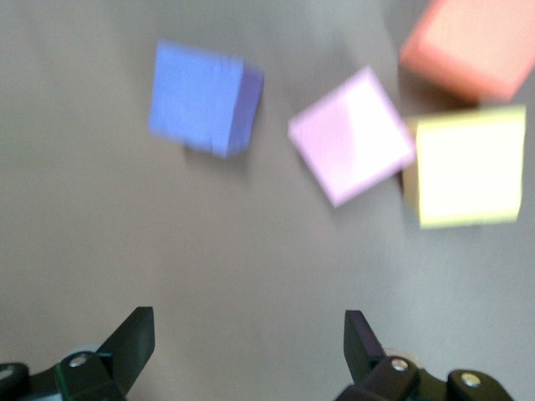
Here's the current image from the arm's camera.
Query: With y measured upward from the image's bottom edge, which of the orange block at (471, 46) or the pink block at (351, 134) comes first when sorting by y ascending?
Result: the pink block
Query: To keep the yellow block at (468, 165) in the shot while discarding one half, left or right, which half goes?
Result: left
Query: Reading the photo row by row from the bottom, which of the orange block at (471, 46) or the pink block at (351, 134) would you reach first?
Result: the pink block
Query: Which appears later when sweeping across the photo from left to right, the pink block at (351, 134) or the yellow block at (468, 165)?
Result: the yellow block
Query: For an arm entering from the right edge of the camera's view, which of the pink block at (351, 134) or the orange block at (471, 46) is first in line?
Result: the orange block
